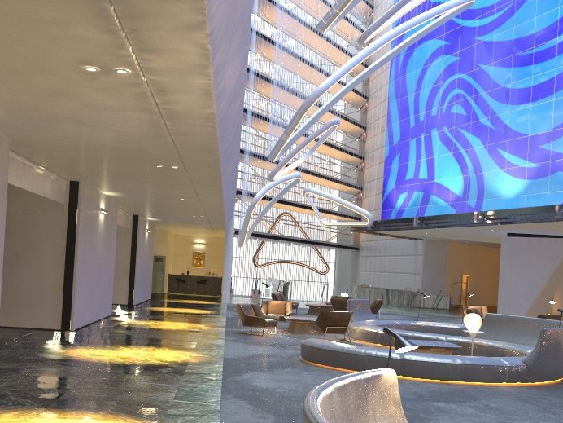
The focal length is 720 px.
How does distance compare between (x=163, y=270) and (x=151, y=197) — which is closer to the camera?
(x=151, y=197)

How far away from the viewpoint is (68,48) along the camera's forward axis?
6178mm

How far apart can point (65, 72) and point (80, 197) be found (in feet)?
32.5

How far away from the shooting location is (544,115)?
30926 mm

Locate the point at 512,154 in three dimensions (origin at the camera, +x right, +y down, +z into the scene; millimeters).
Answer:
(10235, -2487, 32558)

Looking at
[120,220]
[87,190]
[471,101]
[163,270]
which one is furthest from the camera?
[163,270]

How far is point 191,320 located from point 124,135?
12043mm

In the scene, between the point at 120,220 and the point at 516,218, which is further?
the point at 516,218

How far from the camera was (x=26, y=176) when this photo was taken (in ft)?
43.5

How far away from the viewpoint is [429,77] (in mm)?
39689

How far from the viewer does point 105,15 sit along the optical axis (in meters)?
5.32

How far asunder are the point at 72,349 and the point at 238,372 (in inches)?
140

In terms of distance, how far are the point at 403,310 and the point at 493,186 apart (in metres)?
7.87

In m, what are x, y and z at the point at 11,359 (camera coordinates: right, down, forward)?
(-4.31, 2.36, 11.26)

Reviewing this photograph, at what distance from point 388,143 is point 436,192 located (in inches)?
249

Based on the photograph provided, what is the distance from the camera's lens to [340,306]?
26214mm

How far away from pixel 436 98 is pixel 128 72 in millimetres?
33729

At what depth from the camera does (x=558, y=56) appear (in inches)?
1202

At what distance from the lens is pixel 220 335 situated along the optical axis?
17488 millimetres

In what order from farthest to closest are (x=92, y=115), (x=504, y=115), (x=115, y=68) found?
(x=504, y=115)
(x=92, y=115)
(x=115, y=68)

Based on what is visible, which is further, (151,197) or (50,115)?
(151,197)

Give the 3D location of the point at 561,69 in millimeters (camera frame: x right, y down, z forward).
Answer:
(11407, -5727, 30296)

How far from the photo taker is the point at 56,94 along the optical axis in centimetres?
790
